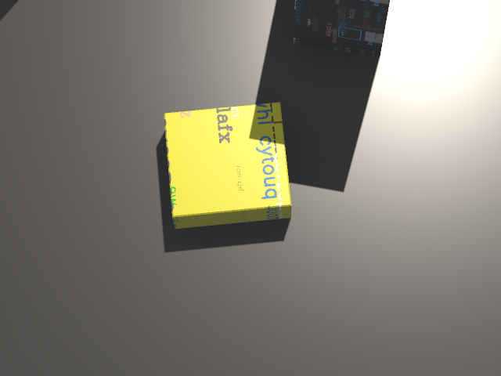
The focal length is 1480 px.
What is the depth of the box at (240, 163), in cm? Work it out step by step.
Actual size ≈ 7.5 cm
Edge pixels: (168, 171), (285, 159)
Apparent size = √((285 - 168)² + (171 - 159)²) = 118 px
Distance from the camera = focal length · actual size / apparent size = 1480 · 7.5 / 118 = 94.1 cm
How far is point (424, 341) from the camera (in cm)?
93.7
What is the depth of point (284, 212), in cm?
95.1
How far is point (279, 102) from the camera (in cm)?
96.0
